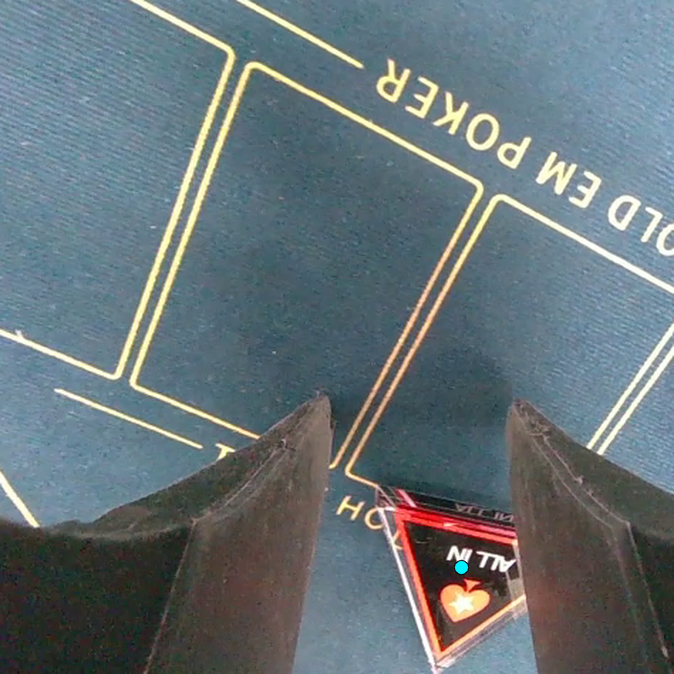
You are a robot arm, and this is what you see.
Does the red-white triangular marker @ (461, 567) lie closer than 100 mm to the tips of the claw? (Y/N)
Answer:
Y
